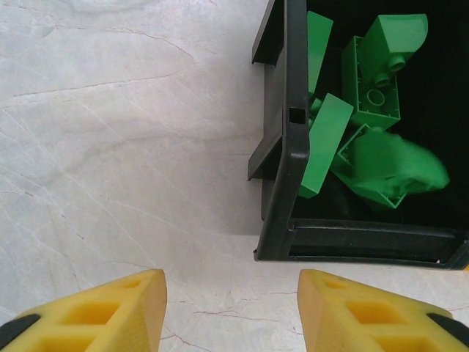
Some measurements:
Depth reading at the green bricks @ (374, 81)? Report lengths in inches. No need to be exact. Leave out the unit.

7

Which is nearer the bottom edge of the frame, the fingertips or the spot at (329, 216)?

the fingertips

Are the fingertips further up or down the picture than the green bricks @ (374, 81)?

down

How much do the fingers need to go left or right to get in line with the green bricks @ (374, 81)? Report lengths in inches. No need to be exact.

4 to the right

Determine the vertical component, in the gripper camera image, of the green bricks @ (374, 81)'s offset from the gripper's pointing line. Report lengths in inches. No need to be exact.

2 up

